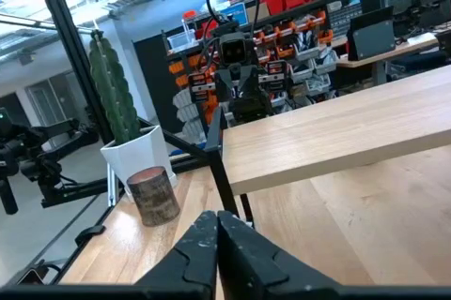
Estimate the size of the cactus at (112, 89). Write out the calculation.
Real span ≈ 23.6 cm
Endpoints: (93, 31), (130, 140)
Apparent span = √((130 - 93)² + (140 - 31)²) = 115 px
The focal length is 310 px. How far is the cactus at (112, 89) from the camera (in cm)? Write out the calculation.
Depth = focal length · real span / apparent span = 310 · 23.6 / 115 = 63.6 cm
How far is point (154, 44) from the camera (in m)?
4.487
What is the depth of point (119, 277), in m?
0.435
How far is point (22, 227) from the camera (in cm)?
355.9
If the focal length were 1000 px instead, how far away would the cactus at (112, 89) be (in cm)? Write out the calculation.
Depth = focal length · real span / apparent span = 1000 · 23.6 / 115 = 205.2 cm
